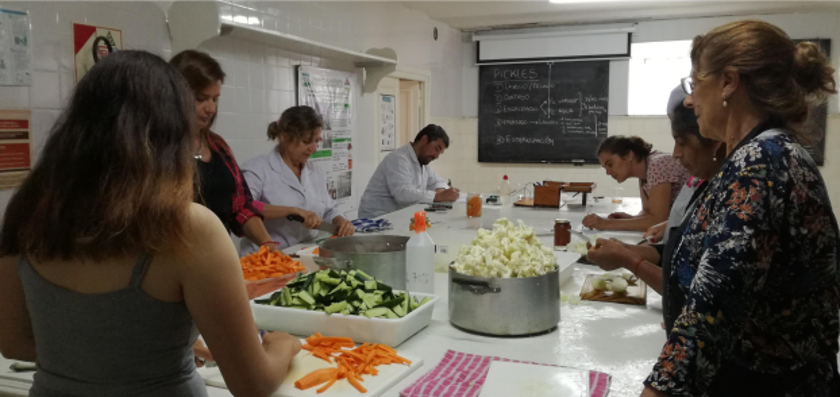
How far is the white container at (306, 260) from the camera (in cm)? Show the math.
Edges: (308, 247), (308, 272)
Real span ≈ 9.2 cm
Apparent span = 272 - 247 = 25 px
Focal length ≈ 610 px
Distance from the camera = focal length * real span / apparent span = 610 * 9.2 / 25 = 224.5 cm
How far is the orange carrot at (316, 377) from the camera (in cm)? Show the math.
Edges: (294, 383), (338, 372)
Real span ≈ 9.3 cm
Apparent span = sqrt((338 - 294)^2 + (383 - 372)^2) = 45 px
Distance from the camera = focal length * real span / apparent span = 610 * 9.3 / 45 = 126.1 cm
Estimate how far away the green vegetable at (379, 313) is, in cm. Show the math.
Edges: (364, 312), (390, 312)
Real span ≈ 6.5 cm
Apparent span = 390 - 364 = 26 px
Distance from the camera = focal length * real span / apparent span = 610 * 6.5 / 26 = 152.5 cm
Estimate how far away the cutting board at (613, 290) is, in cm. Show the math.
Edges: (582, 286), (646, 292)
Real span ≈ 21.1 cm
Apparent span = sqrt((646 - 582)^2 + (292 - 286)^2) = 64 px
Distance from the camera = focal length * real span / apparent span = 610 * 21.1 / 64 = 201.1 cm
